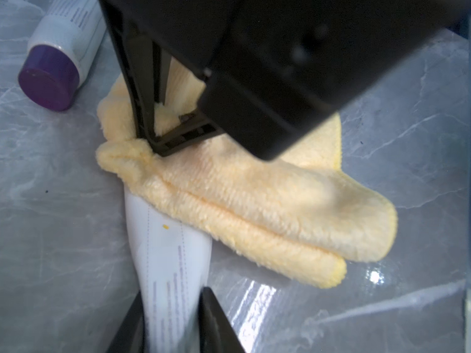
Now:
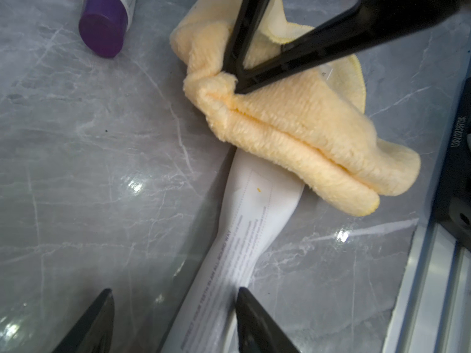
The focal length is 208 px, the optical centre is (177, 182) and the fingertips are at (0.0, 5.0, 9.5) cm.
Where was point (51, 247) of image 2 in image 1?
out of view
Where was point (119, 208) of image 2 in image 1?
[49, 291]
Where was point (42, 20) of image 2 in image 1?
out of view
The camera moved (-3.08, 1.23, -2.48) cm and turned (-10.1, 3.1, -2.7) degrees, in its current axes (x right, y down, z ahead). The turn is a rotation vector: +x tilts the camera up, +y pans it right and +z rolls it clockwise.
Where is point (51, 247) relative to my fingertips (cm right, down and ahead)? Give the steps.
Match in image 1: out of view, so can't triangulate
Estimated depth ≈ 11.0 cm
Right of the camera = (x - centre x) × depth / focal length = (51 - 177) × 11.0 / 208 = -6.7 cm
Down from the camera = (y - centre y) × depth / focal length = (247 - 182) × 11.0 / 208 = 3.4 cm
From the fingertips = (right, down, depth) - fingertips = (-6.7, 3.4, 11.0) - (0.0, 5.0, 9.5) = (-6.7, -1.6, 1.5) cm
Would the fingertips close on that exact spot? no
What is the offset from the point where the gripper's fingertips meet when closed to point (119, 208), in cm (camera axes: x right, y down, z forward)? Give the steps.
Match in image 1: (49, 291)
Lens distortion: small
Without the rotation = (49, 291) rotated by (10.1, -3.1, 2.7) degrees = (39, 245)
Shift in x = 39 - 119 = -80 px
Pixels from centre = 39 - 177 = -138 px
Depth = (focal length × move right - pixels from centre × move ahead) / shift = (208 × (-3.08) - (-138) × (-2.48)) / (-80) = (-640.64 - 342.24) / (-80) = -982.88 / (-80) = 12.3 cm
Right of the camera ≈ -3.5 cm
Down from the camera ≈ 1.4 cm
From the fingertips = (right, down, depth) - fingertips = (-3.5, 1.4, 12.3) - (0.0, 5.0, 9.5) = (-3.5, -3.6, 2.8) cm
Would the fingertips close on that exact spot? no
